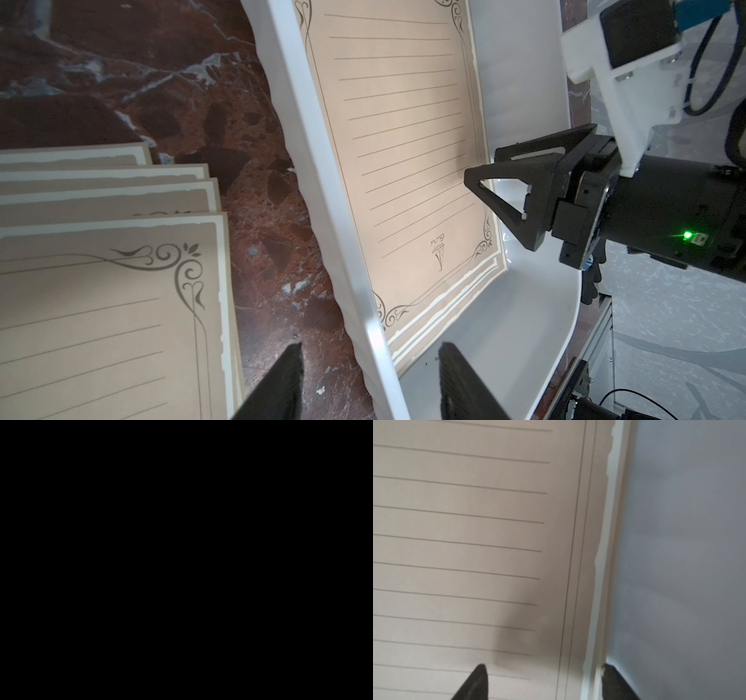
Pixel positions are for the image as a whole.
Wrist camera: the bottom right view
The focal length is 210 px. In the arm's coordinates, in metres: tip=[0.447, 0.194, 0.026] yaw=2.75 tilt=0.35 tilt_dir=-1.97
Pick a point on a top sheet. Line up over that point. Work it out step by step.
Top sheet: pixel (412, 526)
Where the gripper would land: (545, 664)
Error right in the picture ≈ -0.059 m
Error up in the picture ≈ 0.061 m
Picture right, in the arm's axes = (cos(yaw), sin(yaw)) = (cos(2.75), sin(2.75)) = (-0.924, 0.382)
Picture up, in the arm's axes = (-sin(yaw), cos(yaw)) = (-0.382, -0.924)
Move = error right × picture right + error up × picture up = -0.059 × (-0.924, 0.382) + 0.061 × (-0.382, -0.924) = (0.031, -0.079) m
Goal = tip + move = (0.447, 0.194) + (0.031, -0.079) = (0.478, 0.115) m
Distance to move = √(0.031² + (-0.079)²) = 0.085 m
Already lined up (within 0.02 m)? 0.085 ≥ 0.02, so no
